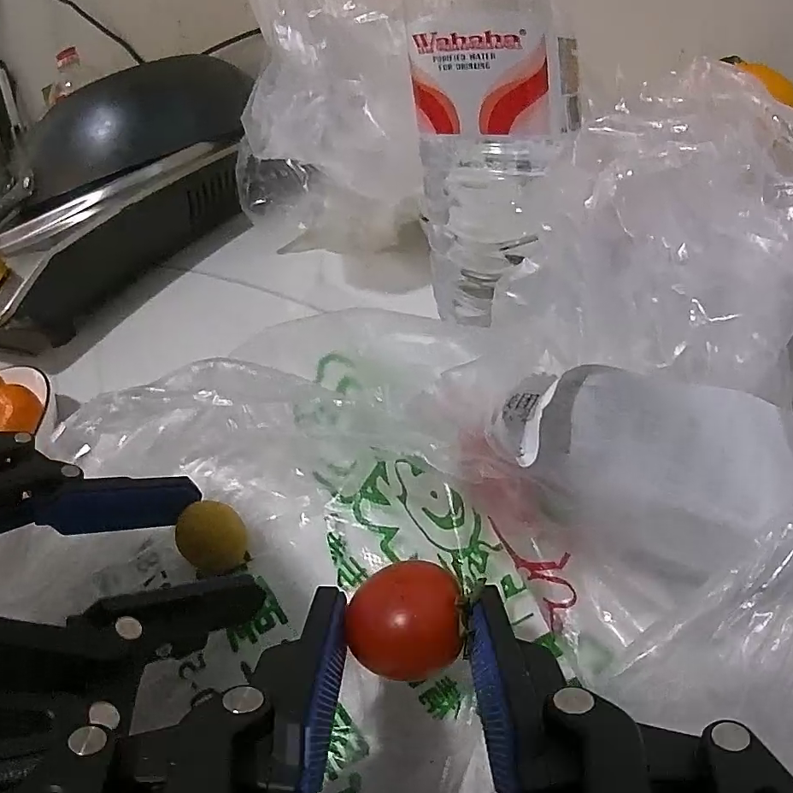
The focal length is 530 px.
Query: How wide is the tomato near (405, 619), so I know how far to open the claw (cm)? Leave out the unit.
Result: 2.6
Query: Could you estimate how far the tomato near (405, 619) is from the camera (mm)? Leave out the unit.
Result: 107
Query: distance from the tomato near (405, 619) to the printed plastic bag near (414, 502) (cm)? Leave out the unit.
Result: 6.7
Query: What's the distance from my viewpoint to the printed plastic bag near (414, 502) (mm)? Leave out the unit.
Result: 171
